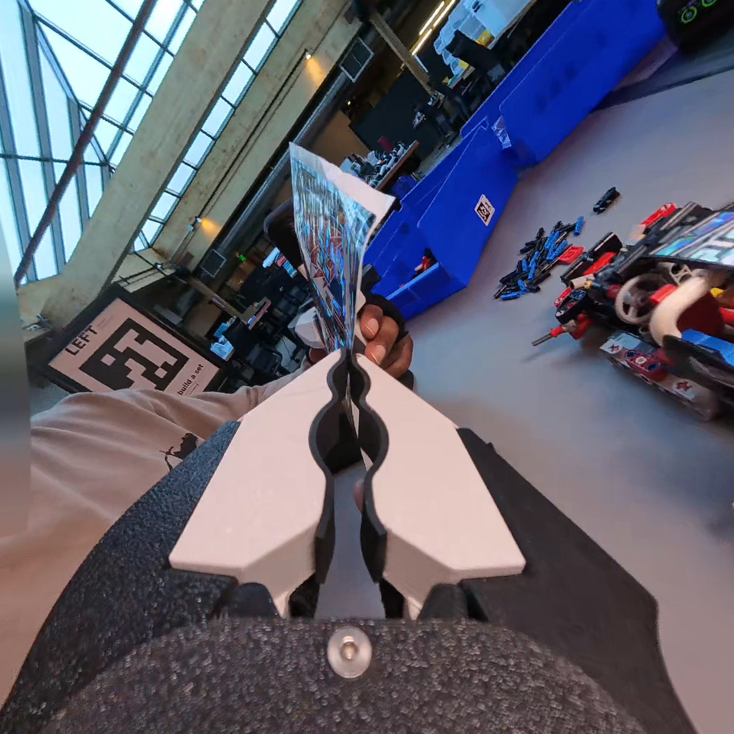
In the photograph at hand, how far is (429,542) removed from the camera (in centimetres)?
6.6

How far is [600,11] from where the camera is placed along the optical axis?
1.693 ft

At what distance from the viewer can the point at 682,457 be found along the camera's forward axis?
0.171 meters

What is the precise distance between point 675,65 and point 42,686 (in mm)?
671

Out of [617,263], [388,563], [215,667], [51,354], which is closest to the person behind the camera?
[215,667]

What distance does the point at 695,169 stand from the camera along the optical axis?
0.303m

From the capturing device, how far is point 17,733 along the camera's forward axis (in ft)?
0.135

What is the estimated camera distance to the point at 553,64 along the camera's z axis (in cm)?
53.4

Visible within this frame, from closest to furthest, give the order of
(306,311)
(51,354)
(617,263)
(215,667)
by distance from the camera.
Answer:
(215,667) < (617,263) < (306,311) < (51,354)

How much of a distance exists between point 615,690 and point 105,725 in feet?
0.207

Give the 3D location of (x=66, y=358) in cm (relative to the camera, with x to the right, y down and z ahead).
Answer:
(-59.5, -1.5, 71.8)

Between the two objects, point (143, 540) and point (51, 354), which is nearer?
point (143, 540)

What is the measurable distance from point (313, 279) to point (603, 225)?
30.1 centimetres

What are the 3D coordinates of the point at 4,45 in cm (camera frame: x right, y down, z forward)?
(-419.1, -367.6, 437.2)

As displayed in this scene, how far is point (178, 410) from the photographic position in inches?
18.26

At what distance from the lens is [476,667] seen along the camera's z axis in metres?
0.047

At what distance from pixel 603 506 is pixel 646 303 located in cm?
9.9

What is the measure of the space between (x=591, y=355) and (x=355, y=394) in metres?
0.197

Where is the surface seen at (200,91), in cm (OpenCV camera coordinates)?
(-202.3, -327.8, 462.4)

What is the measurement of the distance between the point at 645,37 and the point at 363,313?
1.898ft

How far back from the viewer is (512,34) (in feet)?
9.697

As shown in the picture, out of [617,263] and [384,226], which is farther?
[384,226]

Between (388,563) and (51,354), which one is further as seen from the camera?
(51,354)
